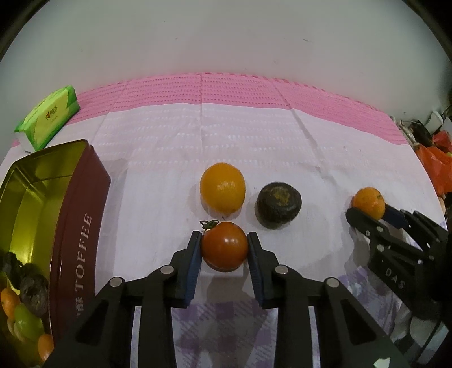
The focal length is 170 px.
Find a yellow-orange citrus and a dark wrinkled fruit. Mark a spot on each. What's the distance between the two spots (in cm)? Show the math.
Yellow-orange citrus: pixel (222, 192), depth ≈ 12.2 cm
Dark wrinkled fruit: pixel (279, 204), depth ≈ 12.8 cm
Difference in the image plane ≈ 4.4 cm
Depth difference = 12.8 - 12.2 = 0.6 cm
Total distance = √(difference in the image plane² + depth difference²) = √(4.4² + 0.6²) = 4.4 cm
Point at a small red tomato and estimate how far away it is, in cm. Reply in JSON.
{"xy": [225, 245], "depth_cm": 10.1}
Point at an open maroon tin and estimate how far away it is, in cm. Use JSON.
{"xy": [82, 226], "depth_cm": 9.6}
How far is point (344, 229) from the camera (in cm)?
14.2
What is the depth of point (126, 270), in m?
0.107
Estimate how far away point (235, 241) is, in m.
0.104
